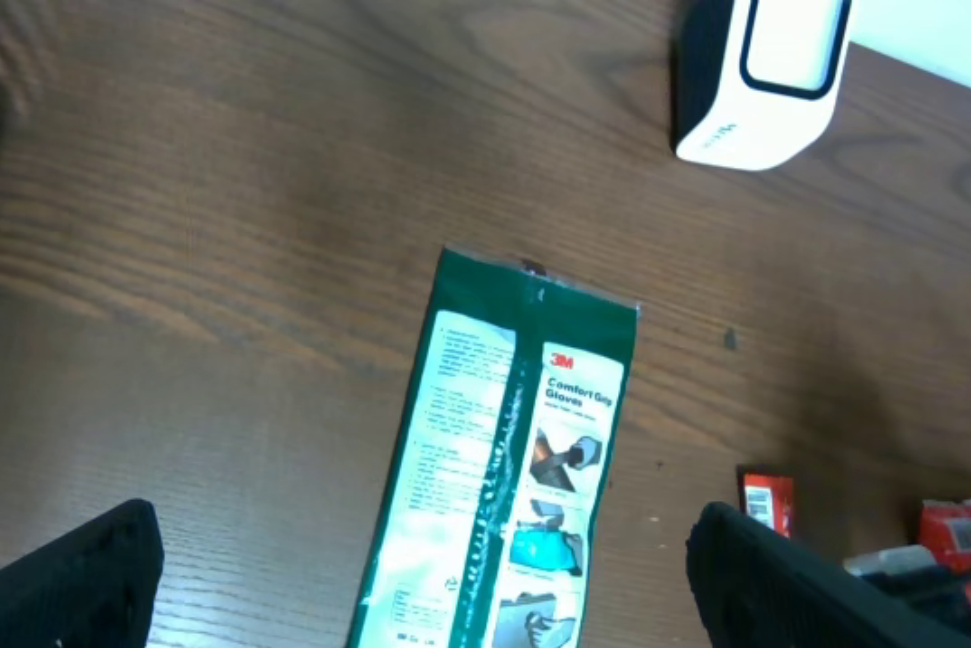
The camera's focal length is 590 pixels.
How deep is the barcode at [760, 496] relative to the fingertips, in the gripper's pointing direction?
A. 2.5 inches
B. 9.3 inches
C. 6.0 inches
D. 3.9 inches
B. 9.3 inches
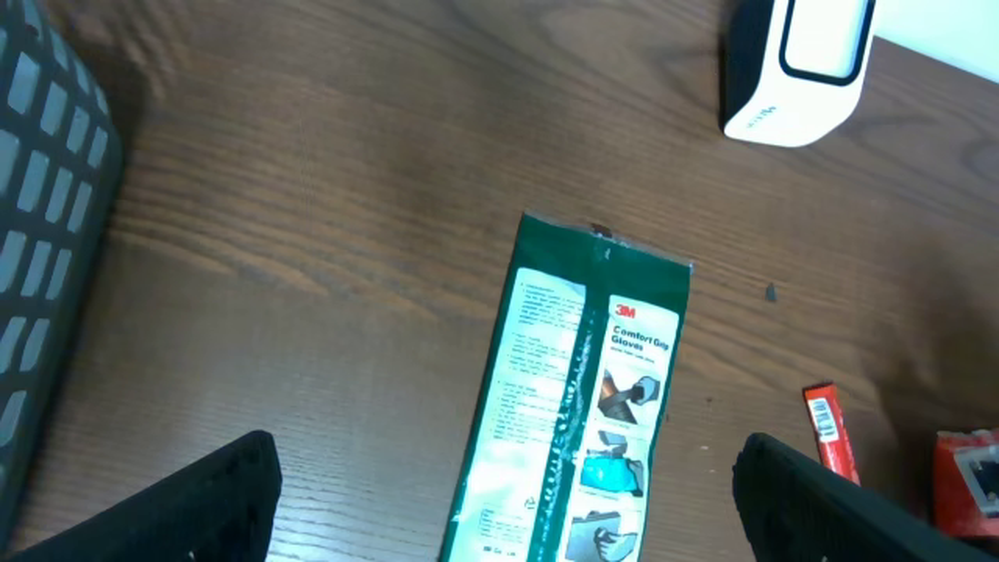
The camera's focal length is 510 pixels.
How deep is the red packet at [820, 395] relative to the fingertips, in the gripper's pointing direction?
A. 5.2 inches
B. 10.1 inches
B. 10.1 inches
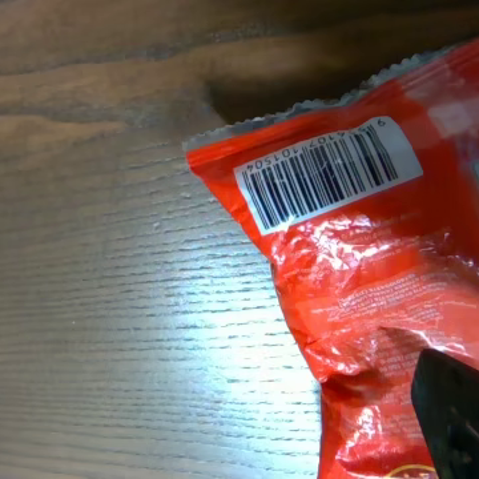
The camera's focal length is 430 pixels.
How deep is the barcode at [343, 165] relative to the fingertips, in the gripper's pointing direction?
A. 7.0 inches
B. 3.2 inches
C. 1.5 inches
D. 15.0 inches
C. 1.5 inches
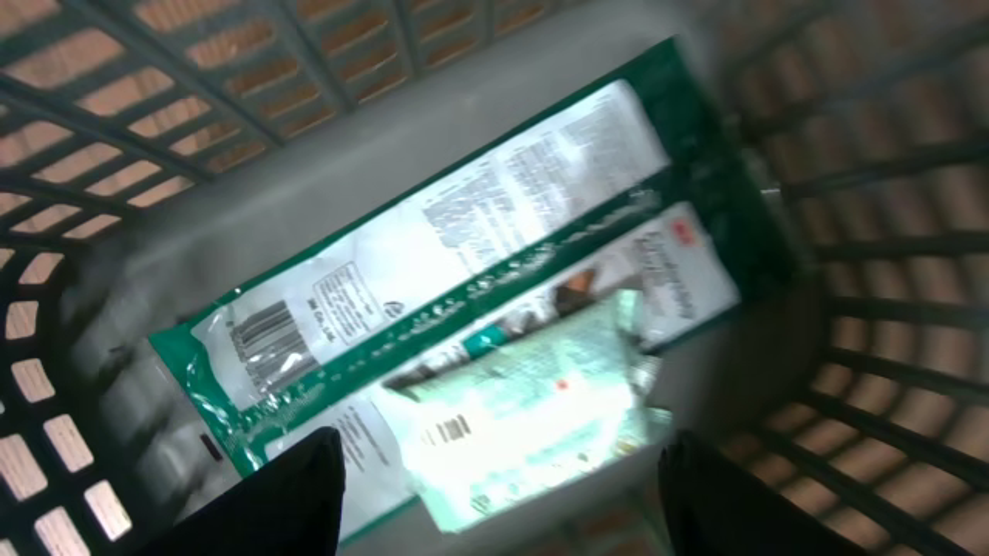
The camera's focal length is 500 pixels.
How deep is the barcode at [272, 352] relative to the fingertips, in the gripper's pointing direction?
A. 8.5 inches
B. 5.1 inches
B. 5.1 inches
